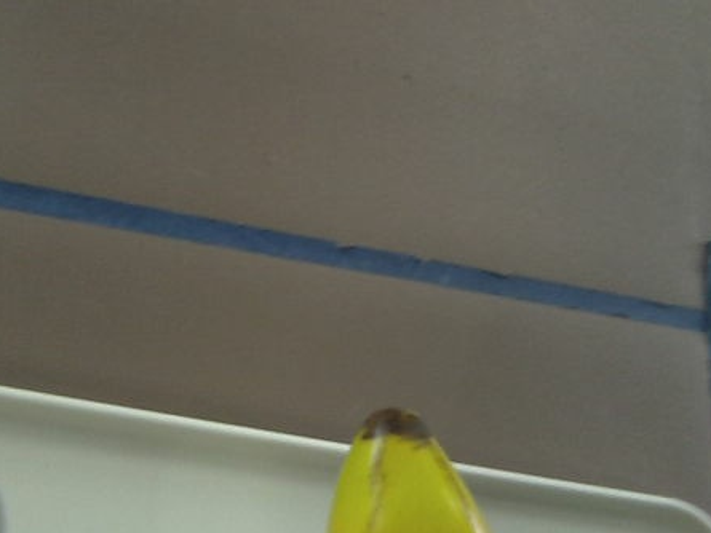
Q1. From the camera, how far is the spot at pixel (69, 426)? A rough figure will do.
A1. The camera is 0.22 m from the spot at pixel (69, 426).

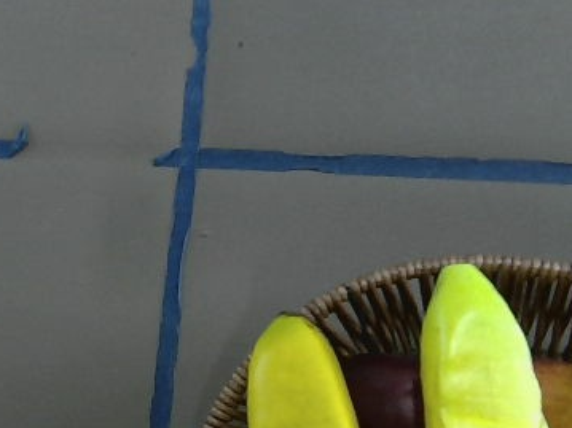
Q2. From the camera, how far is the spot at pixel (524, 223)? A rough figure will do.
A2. The camera is 0.34 m from the spot at pixel (524, 223).

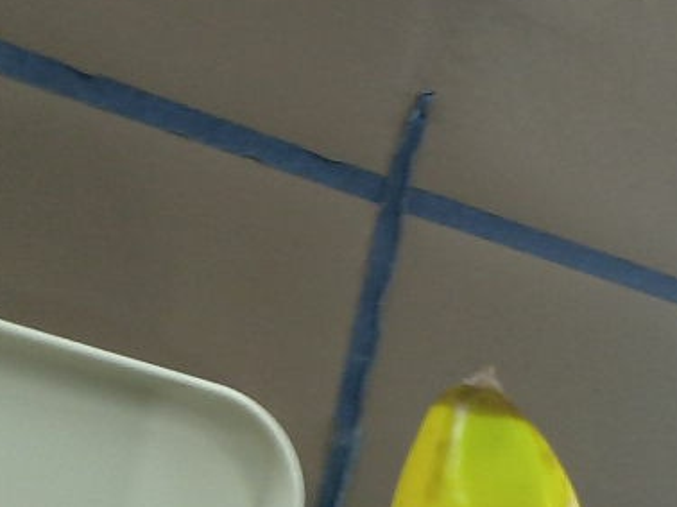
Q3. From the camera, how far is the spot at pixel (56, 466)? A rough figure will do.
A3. The camera is 0.24 m from the spot at pixel (56, 466).

